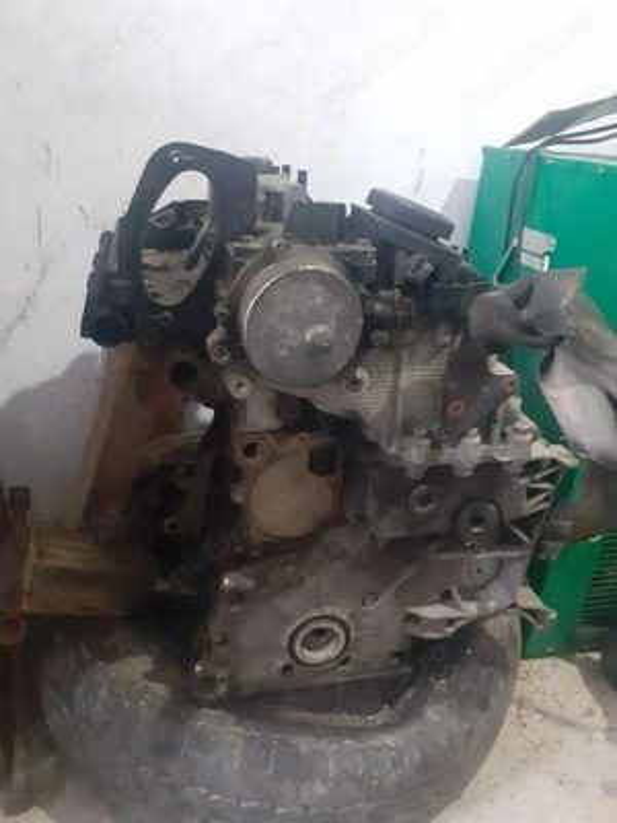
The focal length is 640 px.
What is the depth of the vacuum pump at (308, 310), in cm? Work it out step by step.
Opposite edges: (300, 248), (300, 388)
Actual size ≈ 11.0 cm
Size in the image = 388 - 248 = 140 px
Distance from the camera = focal length * actual size / size in the image = 640 * 11.0 / 140 = 50.3 cm
